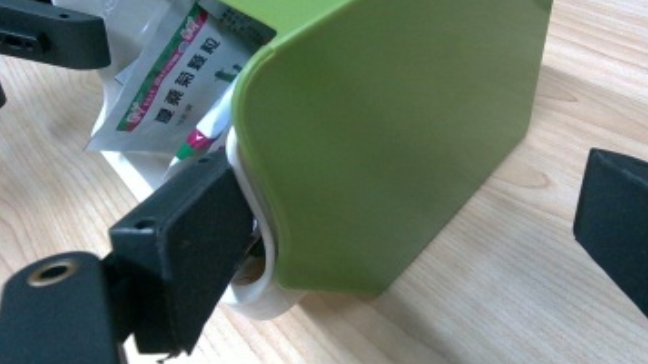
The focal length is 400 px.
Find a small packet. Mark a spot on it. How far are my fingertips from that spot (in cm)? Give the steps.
Where the fingertips would meet: pixel (405, 173), depth ~ 11.2 cm
Small packet: pixel (186, 68), depth ~ 17.2 cm
Ahead = object depth - fingertip depth = 17.2 - 11.2 = 6.0 cm
Right of the fingertips ~ -9.1 cm
Down from the fingertips ~ -4.2 cm
Distance = sqrt(ahead**2 + right**2 + down**2) = sqrt(6.0**2 + (-9.1)**2 + (-4.2)**2) = 11.7 cm
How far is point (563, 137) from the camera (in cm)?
21.3
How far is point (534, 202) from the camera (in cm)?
19.0
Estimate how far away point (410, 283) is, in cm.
17.3
